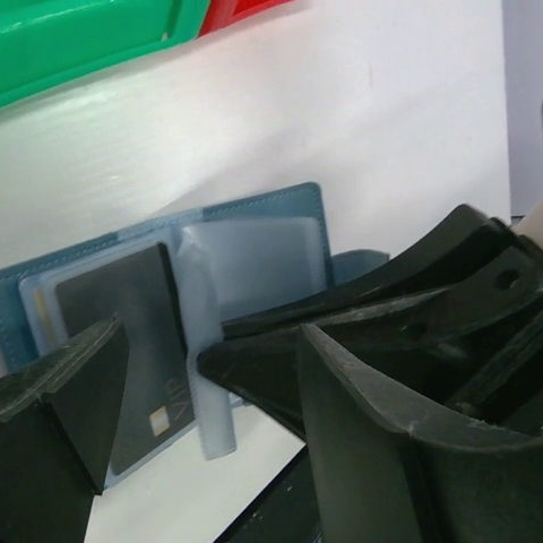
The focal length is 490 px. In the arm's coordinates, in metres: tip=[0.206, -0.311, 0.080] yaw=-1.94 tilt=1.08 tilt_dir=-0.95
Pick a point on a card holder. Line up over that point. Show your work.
Card holder: at (248, 266)
Where the gripper would land: (98, 311)
Error right in the picture ≈ 0.059 m
Error up in the picture ≈ 0.017 m
Picture right, in the arm's axes = (cos(yaw), sin(yaw)) = (cos(-1.94), sin(-1.94)) = (-0.361, -0.933)
Picture up, in the arm's axes = (-sin(yaw), cos(yaw)) = (0.933, -0.361)
Move = error right * picture right + error up * picture up = 0.059 * (-0.361, -0.933) + 0.017 * (0.933, -0.361) = (-0.005, -0.061) m
Goal = tip + move = (0.206, -0.311) + (-0.005, -0.061) = (0.201, -0.372) m
Length of the move = sqrt((-0.005)^2 + (-0.061)^2) = 0.061 m
Lined up to begin with (within 0.02 m)? 0.061 >= 0.02, so no
